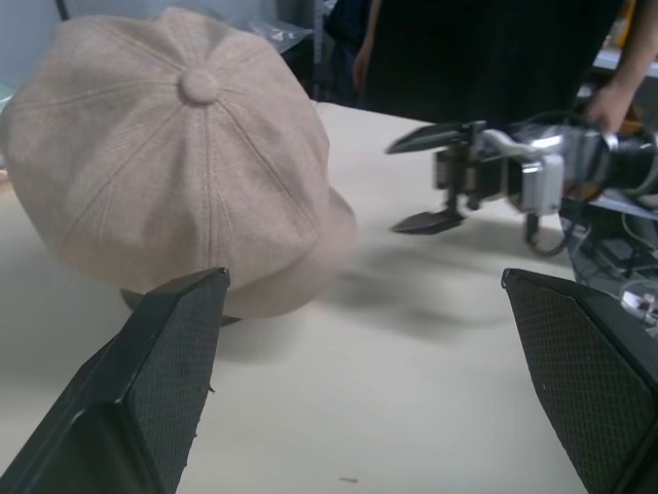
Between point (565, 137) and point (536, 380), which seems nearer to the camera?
point (536, 380)

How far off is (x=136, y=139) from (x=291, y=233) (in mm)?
93

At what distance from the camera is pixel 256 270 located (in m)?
0.220

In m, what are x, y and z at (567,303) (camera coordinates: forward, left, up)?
(0.077, -0.045, -0.010)

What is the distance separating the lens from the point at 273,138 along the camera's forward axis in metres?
0.222

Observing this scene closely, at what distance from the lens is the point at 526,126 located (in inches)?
14.90

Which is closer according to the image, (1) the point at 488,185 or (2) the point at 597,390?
(2) the point at 597,390

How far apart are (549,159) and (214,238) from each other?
25.3 centimetres

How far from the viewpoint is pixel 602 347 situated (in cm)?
6.6

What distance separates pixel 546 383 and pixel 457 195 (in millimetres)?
295

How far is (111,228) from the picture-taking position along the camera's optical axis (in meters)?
0.200

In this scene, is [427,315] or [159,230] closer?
[159,230]

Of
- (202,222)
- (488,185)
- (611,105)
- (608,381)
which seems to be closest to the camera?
(608,381)

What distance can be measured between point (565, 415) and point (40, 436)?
3.43 inches

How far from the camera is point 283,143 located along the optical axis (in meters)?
0.224

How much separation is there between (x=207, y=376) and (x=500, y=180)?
32.0cm

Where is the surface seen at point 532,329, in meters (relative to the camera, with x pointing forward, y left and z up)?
(0.090, -0.046, -0.018)

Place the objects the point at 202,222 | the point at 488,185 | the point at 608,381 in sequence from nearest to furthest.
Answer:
the point at 608,381, the point at 202,222, the point at 488,185

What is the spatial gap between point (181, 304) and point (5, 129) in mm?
214

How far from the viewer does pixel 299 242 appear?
0.763 feet

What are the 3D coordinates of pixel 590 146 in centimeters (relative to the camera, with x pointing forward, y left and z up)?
(36.2, -23.6, 9.2)

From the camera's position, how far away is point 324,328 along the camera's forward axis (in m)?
0.350

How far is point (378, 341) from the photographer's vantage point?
0.347m
